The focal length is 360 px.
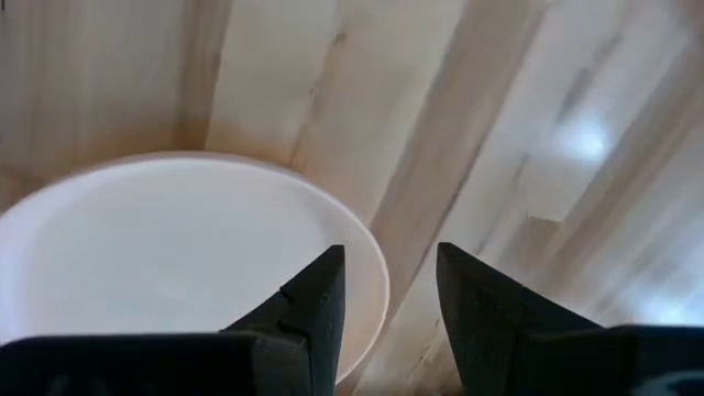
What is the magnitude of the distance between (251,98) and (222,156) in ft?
0.088

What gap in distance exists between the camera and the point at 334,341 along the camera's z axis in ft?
0.266

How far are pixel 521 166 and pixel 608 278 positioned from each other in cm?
16.8

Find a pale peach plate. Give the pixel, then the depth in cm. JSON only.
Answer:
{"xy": [165, 253], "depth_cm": 17.1}

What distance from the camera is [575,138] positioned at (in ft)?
0.670

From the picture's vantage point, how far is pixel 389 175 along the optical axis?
0.601 feet

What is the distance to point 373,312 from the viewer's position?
0.206m

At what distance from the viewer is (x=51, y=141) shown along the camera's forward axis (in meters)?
0.133

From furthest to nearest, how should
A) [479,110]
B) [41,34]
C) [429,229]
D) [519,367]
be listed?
[429,229] → [479,110] → [41,34] → [519,367]

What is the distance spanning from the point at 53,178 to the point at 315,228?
11.2cm

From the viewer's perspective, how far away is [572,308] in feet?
0.996

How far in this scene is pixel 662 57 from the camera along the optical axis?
19.2cm

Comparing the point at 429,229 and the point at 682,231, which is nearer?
the point at 429,229

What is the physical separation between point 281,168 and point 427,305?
14.9 cm

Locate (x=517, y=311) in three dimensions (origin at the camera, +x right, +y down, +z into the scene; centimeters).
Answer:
(2.9, 2.1, 6.5)

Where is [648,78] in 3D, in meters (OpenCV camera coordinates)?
(0.161, -0.067, 0.196)

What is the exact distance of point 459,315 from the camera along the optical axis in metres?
0.085

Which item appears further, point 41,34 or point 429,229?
point 429,229
